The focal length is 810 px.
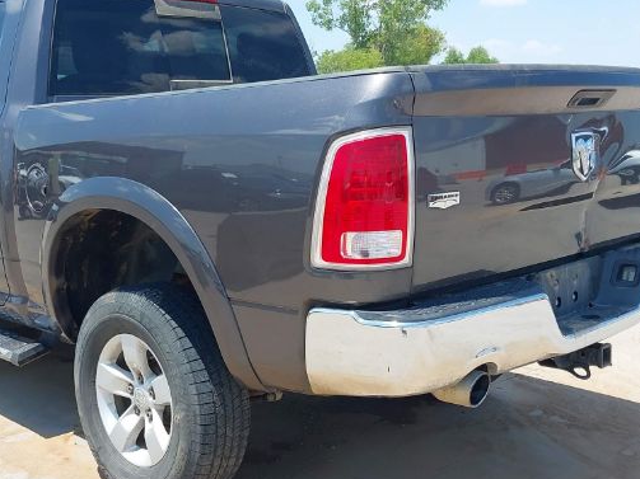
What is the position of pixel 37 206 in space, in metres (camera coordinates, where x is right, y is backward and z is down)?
(-1.18, -3.31, -0.14)

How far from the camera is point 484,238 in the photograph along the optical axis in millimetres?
2662

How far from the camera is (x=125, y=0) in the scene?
3850 mm

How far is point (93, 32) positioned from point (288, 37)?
1.36 metres

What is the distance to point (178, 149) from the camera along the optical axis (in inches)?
109

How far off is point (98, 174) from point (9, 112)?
0.77 m

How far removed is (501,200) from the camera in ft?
8.82

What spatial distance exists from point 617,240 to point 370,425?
1430 millimetres

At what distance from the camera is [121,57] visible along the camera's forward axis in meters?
3.78

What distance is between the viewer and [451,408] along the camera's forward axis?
4212mm

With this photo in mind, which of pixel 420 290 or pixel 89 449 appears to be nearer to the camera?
pixel 420 290

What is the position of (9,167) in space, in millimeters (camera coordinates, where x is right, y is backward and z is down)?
(-1354, -3433, -318)

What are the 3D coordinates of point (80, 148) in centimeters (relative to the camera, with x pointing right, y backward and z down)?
(-94, -312, -36)

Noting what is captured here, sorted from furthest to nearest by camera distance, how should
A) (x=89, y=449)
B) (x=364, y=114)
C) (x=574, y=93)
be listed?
(x=89, y=449) > (x=574, y=93) > (x=364, y=114)

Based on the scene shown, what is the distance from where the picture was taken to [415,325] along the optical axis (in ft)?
7.64

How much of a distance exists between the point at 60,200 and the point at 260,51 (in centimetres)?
173

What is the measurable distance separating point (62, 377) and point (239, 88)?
8.89 ft

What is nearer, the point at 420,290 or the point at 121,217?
the point at 420,290

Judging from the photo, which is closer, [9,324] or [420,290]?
[420,290]

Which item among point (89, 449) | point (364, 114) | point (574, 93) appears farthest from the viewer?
point (89, 449)

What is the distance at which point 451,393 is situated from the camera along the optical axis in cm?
261

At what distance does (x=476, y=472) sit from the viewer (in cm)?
349

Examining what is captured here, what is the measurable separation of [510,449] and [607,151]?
55.6 inches
